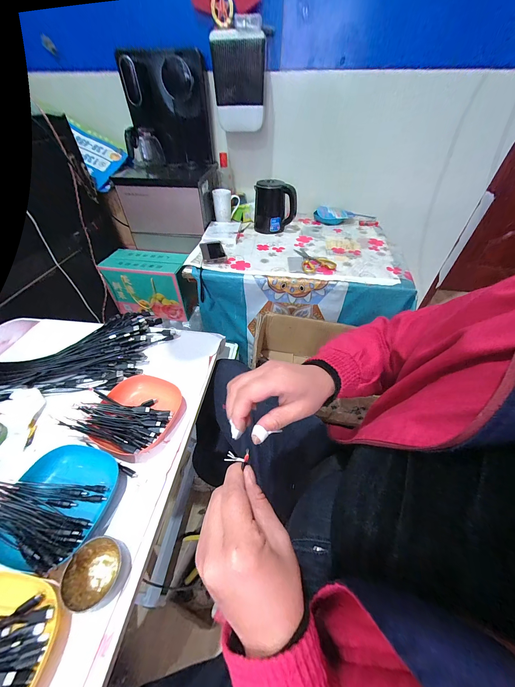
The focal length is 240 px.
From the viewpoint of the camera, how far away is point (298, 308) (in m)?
0.803

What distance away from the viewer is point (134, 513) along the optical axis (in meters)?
0.337

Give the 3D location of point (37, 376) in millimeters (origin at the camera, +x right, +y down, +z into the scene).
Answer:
(-439, 67, 482)

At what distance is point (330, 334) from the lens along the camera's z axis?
85.1 centimetres

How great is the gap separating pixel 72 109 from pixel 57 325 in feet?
3.005

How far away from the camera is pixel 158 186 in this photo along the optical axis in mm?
846

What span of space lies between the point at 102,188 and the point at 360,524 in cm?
122.3

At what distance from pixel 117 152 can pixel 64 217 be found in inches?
16.27

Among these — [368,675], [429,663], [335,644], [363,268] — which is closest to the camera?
[429,663]

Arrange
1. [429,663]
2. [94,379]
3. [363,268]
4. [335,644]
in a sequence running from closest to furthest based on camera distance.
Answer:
[429,663]
[335,644]
[94,379]
[363,268]

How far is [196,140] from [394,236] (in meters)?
1.219

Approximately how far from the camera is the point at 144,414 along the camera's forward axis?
418 millimetres

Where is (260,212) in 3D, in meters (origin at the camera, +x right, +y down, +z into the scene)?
(0.011, -0.532, 0.980)

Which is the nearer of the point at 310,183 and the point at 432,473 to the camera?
the point at 432,473

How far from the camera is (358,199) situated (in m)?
1.258

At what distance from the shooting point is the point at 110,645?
0.838 ft

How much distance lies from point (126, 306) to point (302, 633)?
114.6cm

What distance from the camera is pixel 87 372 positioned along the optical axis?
1.650ft

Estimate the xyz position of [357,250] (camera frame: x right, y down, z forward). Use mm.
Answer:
(358, -332, 865)

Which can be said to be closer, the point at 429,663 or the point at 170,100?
the point at 429,663

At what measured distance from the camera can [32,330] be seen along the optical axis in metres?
0.621

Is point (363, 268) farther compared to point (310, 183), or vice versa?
point (310, 183)

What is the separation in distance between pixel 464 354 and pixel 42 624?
0.512 metres
